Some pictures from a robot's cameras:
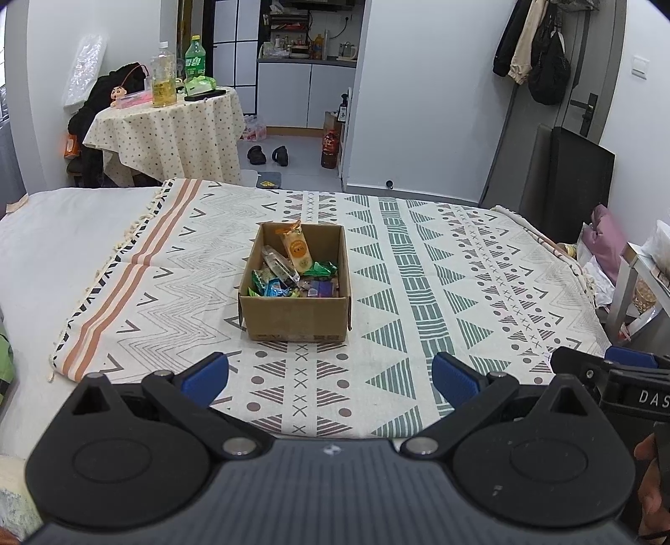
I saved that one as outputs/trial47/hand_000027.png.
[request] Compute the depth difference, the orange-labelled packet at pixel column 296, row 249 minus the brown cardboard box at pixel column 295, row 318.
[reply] 121mm
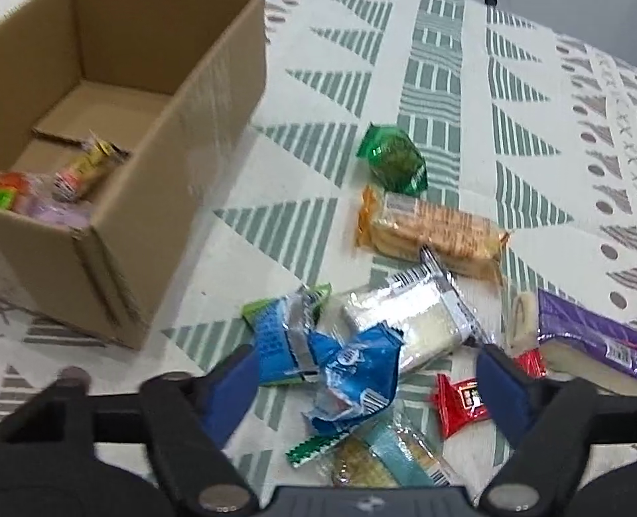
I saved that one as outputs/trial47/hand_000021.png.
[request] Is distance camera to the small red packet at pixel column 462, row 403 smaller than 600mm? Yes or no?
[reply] yes
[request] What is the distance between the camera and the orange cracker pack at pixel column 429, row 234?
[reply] 284mm
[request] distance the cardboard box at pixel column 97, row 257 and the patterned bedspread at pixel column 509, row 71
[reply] 448mm
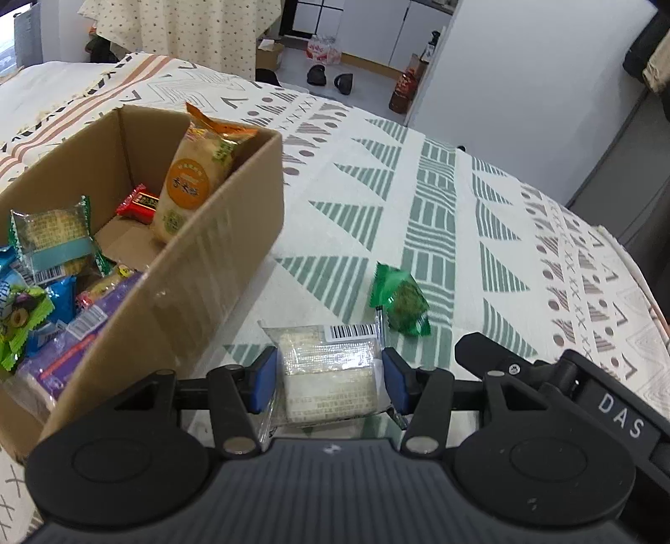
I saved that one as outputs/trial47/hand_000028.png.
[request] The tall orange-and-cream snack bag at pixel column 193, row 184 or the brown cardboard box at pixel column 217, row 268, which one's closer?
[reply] the brown cardboard box
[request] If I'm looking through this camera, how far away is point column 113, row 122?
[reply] 177mm
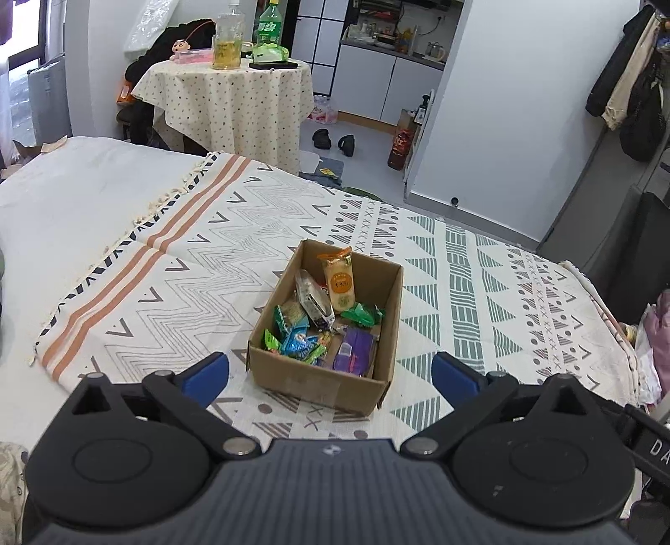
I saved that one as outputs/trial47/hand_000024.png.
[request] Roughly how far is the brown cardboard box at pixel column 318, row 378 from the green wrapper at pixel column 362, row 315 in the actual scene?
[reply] 147mm
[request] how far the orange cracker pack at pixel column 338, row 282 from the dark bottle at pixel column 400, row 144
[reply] 1737mm
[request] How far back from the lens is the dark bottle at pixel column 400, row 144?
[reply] 1866mm
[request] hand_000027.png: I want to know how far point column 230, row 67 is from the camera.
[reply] 2614mm
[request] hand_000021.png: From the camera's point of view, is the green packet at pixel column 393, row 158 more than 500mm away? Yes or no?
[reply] no
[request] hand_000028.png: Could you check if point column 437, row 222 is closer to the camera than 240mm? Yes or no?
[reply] no
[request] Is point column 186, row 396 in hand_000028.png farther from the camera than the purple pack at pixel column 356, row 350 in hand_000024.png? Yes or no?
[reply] no
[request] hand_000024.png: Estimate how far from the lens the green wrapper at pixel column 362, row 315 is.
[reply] 433mm
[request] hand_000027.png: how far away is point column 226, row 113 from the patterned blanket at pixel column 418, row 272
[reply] 849mm
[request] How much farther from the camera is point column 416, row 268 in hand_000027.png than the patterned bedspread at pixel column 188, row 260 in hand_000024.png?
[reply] 138mm
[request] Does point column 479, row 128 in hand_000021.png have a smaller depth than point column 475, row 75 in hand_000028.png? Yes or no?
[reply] yes
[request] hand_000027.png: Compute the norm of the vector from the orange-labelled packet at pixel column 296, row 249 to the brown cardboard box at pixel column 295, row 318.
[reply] 162mm
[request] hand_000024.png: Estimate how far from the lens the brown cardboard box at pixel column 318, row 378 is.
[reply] 307mm
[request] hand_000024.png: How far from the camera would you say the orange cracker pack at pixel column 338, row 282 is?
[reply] 437mm
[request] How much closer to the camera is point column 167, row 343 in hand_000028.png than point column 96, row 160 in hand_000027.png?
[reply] 942mm
